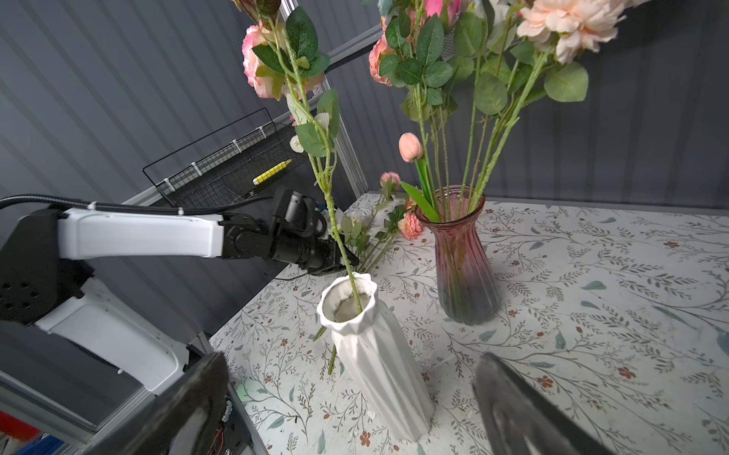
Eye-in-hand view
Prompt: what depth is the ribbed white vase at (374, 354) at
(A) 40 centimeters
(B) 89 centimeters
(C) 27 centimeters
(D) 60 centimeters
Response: C

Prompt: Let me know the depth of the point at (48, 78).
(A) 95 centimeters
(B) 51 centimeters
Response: B

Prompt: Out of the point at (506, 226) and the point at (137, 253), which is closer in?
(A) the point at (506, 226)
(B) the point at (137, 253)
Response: B

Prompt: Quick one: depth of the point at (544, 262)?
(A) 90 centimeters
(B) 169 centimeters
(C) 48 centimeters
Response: C

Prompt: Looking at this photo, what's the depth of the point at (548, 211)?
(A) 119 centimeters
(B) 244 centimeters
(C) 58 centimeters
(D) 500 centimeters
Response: C

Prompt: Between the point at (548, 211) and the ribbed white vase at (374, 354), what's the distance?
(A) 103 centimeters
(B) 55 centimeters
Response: B

